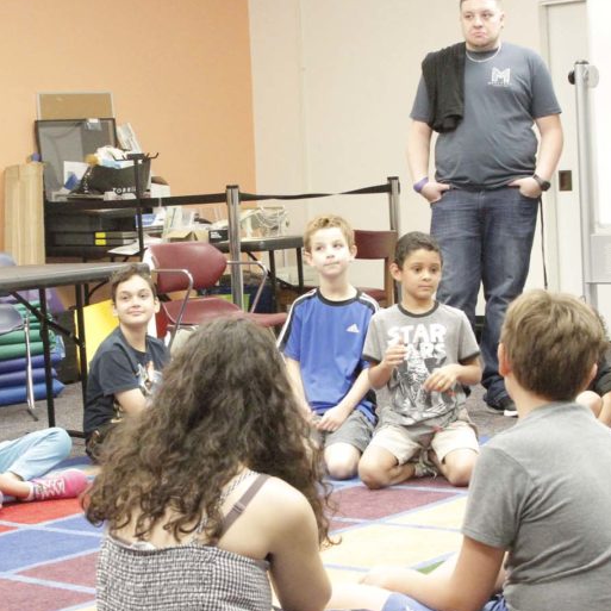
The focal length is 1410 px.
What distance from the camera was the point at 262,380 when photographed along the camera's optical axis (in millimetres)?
2236

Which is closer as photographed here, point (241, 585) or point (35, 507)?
point (241, 585)

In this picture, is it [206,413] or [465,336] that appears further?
[465,336]

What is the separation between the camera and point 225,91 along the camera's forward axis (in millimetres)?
9784

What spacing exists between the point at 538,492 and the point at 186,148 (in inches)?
287

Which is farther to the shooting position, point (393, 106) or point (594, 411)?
point (393, 106)

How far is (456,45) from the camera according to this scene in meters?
6.01

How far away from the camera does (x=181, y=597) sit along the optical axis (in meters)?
2.10

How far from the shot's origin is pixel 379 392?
6679 mm

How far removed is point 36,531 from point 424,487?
1271 mm

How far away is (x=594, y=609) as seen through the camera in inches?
95.5

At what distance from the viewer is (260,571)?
7.07 ft

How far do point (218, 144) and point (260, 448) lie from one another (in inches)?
301

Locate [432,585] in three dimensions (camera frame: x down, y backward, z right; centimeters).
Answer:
(51, -256, 23)

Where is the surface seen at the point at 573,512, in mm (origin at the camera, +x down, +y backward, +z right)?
(353, -2411, 456)

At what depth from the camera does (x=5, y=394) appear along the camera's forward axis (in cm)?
688

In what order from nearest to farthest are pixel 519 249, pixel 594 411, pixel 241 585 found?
pixel 241 585 < pixel 594 411 < pixel 519 249

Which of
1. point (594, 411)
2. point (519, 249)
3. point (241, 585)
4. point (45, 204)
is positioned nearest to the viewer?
point (241, 585)

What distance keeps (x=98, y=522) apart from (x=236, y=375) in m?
0.35

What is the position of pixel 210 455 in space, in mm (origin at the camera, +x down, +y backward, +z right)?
(232, -2177, -147)

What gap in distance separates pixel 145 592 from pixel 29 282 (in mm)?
3157

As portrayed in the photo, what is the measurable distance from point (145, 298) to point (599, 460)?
278 centimetres

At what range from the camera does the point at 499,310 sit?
593cm
